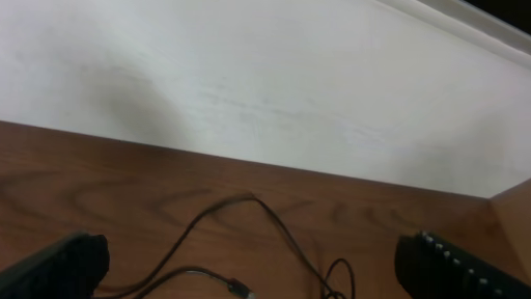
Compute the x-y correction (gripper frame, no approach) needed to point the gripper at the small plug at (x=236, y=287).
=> left: 2.5cm; down: 33.7cm
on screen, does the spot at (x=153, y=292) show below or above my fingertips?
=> below
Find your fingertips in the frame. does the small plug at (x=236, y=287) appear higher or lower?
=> lower
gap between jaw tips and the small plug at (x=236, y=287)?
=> approx. 42.7cm
